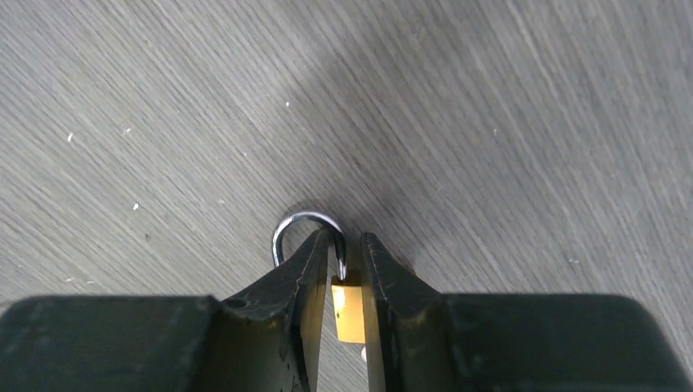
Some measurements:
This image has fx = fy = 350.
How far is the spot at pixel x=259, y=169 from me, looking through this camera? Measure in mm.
Seen from the camera, the spot at pixel x=259, y=169 lies at a depth of 140 millimeters.
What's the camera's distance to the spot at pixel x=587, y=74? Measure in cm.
The spot at pixel x=587, y=74 appears at a camera distance of 12.4 centimeters.
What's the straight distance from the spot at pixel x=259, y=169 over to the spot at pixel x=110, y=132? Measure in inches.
The spot at pixel x=110, y=132 lies at a distance from the spot at pixel x=259, y=169 of about 2.3 inches.
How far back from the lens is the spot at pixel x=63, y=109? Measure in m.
The camera sees the spot at pixel x=63, y=109 at a depth of 0.131 meters.
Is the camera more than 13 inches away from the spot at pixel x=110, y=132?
no
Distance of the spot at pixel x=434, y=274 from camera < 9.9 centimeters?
no
